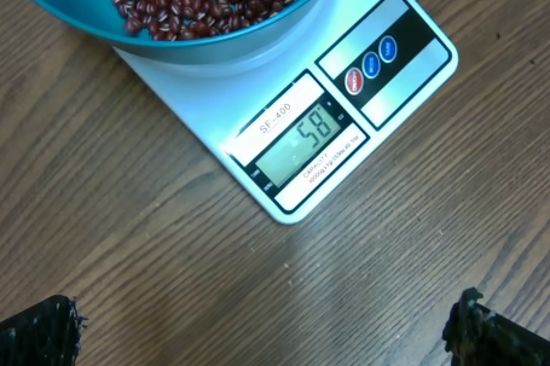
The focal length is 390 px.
* **the scale @ (293, 109) horizontal offset from tool tip (centimetres; count left as positive):** -1.4
* **the scale @ (293, 109) distance along gripper axis (centimetres):** 15.2
* **the scale @ (293, 109) up/down offset (gripper frame) (centimetres; use signs: + is down):** -1.0
